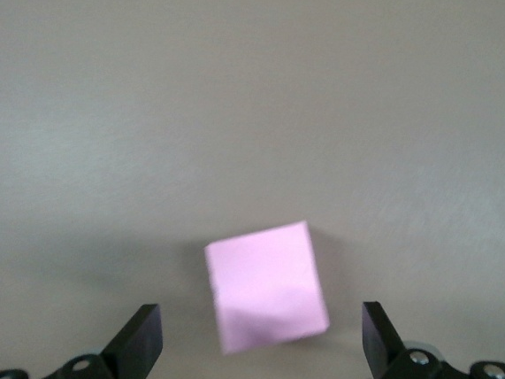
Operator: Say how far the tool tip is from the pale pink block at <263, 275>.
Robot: About 1.4 inches
